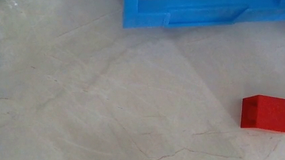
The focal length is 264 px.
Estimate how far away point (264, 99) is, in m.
0.245
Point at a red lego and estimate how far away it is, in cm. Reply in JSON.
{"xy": [269, 114], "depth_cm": 24.3}
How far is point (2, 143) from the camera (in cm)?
25.6
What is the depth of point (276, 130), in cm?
24.1
